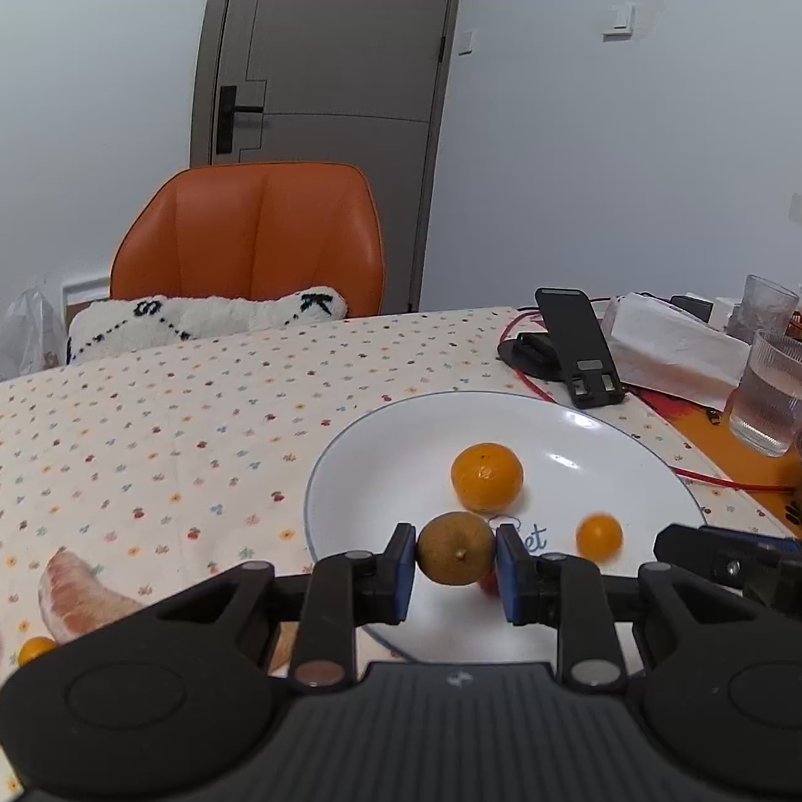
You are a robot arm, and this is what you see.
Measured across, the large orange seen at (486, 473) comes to 3.8 cm.
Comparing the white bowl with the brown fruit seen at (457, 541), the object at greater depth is the white bowl.
